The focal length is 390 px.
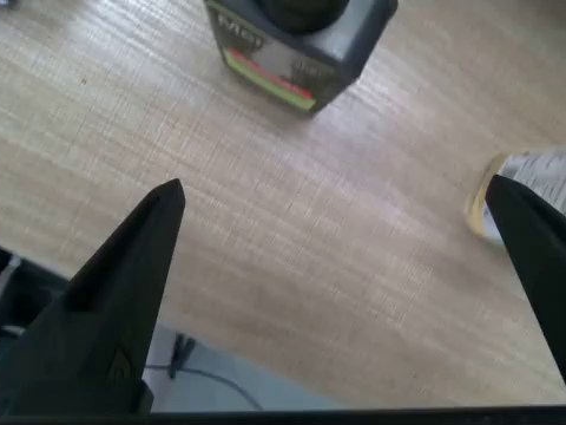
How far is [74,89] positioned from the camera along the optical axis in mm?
190

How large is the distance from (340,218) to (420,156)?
0.06m

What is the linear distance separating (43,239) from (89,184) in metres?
0.04

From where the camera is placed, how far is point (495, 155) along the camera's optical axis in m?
0.22

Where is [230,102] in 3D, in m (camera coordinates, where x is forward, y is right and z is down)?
(0.201, -0.027, -0.057)

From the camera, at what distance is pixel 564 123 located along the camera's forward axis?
227 mm

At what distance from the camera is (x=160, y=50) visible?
19.4 centimetres

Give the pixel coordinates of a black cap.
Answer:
[301,10]

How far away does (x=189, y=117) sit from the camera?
199 mm

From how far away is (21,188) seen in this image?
0.19 metres

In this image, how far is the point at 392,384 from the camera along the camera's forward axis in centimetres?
23.9

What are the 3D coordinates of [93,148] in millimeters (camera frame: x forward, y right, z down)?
(195, -93, -32)

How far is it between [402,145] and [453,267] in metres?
0.08

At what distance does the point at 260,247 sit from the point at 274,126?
65mm

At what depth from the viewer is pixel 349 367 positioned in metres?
0.23
